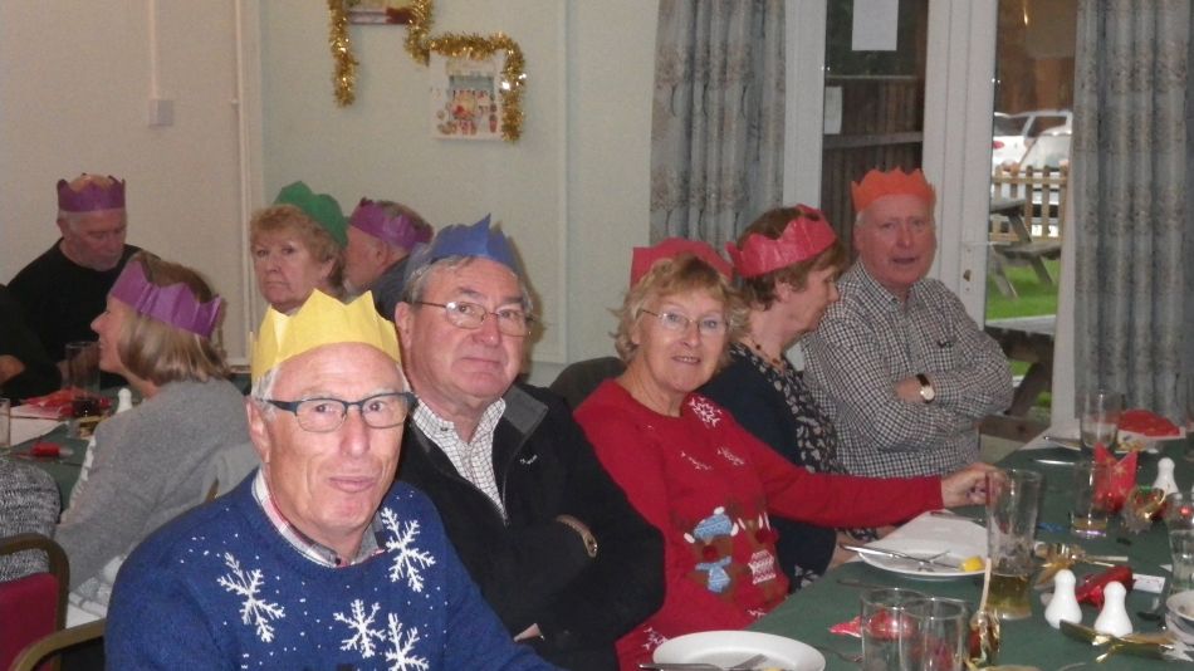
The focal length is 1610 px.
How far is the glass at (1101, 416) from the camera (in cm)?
341.7
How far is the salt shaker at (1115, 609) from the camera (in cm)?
219.2
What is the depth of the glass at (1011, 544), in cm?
226.8
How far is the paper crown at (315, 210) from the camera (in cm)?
350.0
